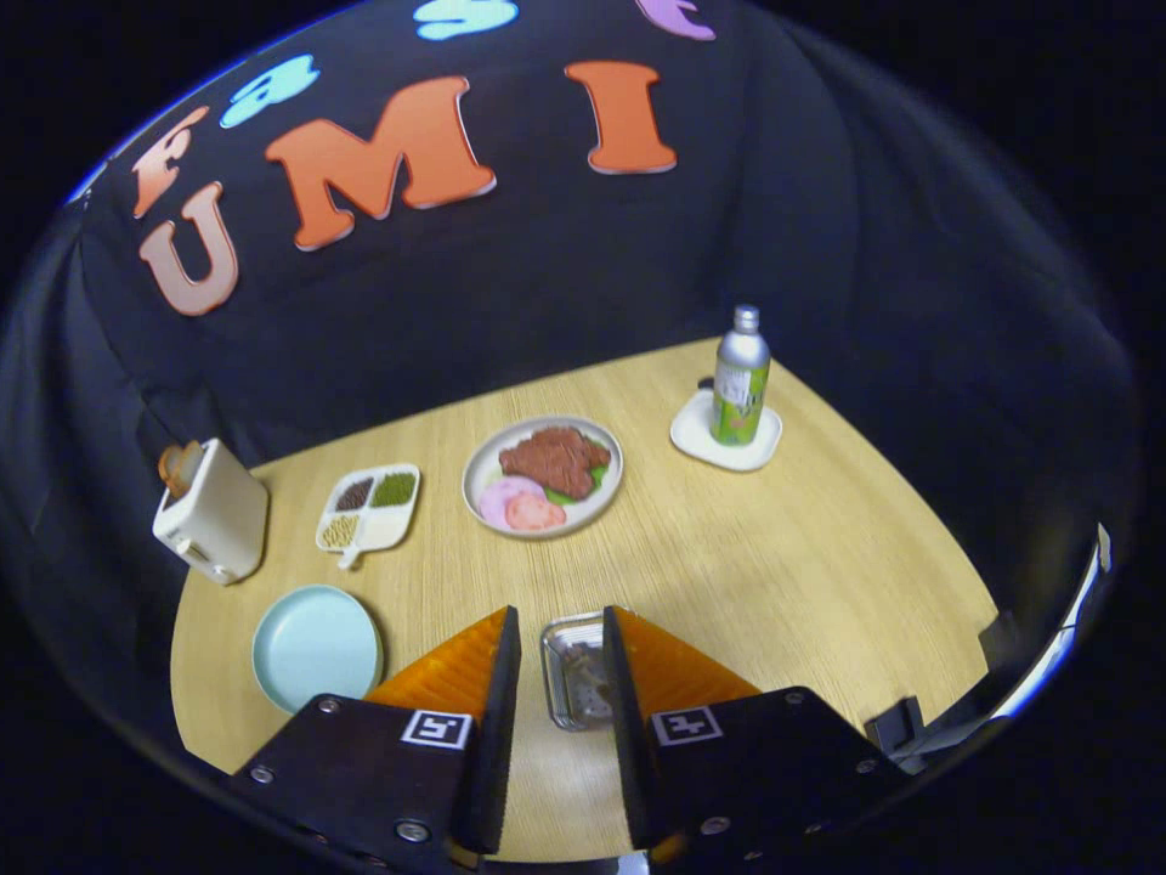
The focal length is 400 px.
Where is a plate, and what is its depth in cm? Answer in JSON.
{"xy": [486, 500], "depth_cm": 47.7}
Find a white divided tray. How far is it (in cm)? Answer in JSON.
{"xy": [379, 520], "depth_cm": 49.6}
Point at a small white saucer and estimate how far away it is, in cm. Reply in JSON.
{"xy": [691, 423], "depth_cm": 52.7}
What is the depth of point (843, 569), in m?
0.317
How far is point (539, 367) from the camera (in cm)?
77.9
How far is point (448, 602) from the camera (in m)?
0.390
